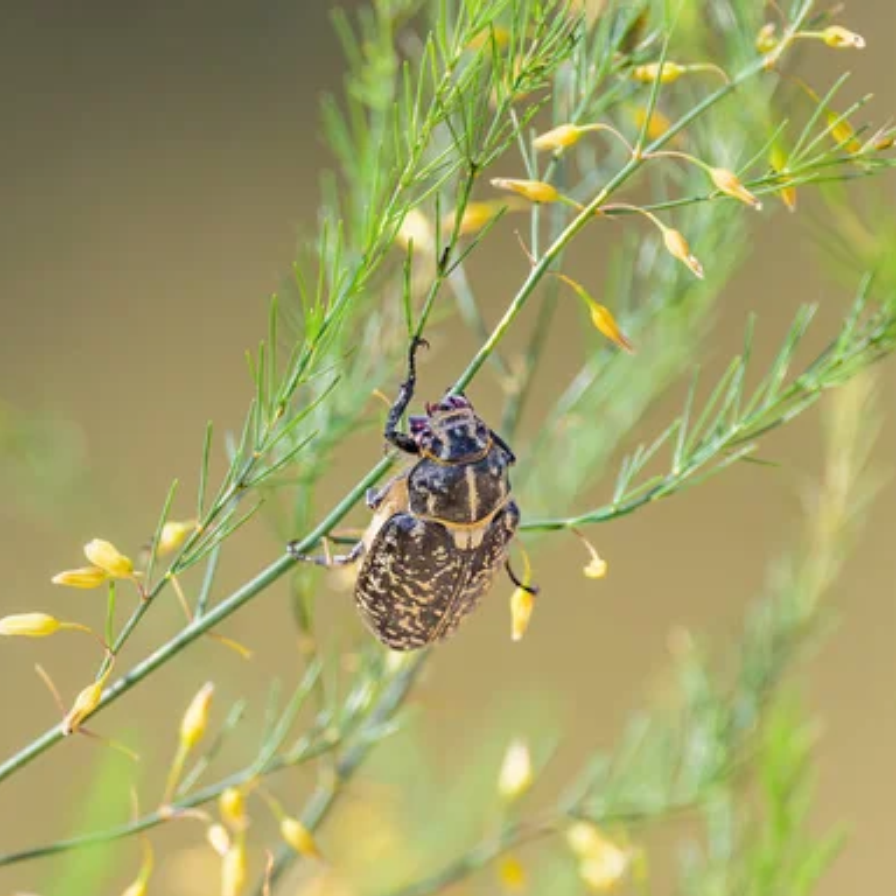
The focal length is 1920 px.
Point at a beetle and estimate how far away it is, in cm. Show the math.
Location: (432, 523)
Edge pixels: (404, 649), (463, 395)
Size in the image = √((463 - 404)² + (649 - 395)²) = 261 px
True size ≈ 3.1 cm
Depth = focal length × true size / size in the image = 1920 × 3.1 / 261 = 22.8 cm
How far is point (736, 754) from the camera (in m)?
0.230
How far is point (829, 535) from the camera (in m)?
0.238
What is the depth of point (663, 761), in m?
0.232
